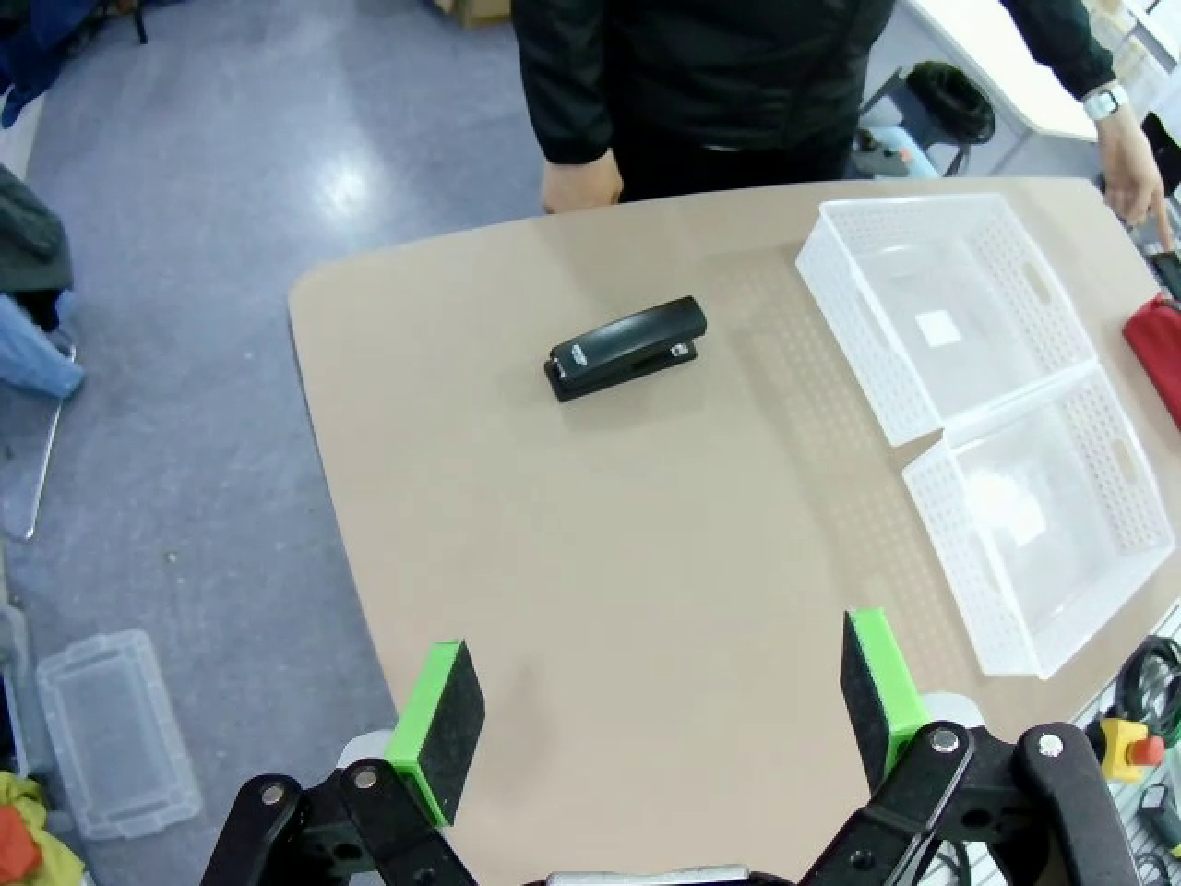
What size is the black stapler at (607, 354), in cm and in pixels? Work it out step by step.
True size ≈ 12.0 cm
Endpoints: (546, 375), (705, 322)
Size in the image = √((705 - 546)² + (375 - 322)²) = 168 px
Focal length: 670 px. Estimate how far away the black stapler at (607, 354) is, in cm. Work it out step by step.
Distance = focal length · true size / size in the image = 670 · 12.0 / 168 = 47.9 cm
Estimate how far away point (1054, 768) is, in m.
0.07
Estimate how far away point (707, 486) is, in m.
0.49
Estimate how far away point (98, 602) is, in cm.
109.6
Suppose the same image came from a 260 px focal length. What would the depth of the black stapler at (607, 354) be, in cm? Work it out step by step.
Distance = focal length · true size / size in the image = 260 · 12.0 / 168 = 18.6 cm
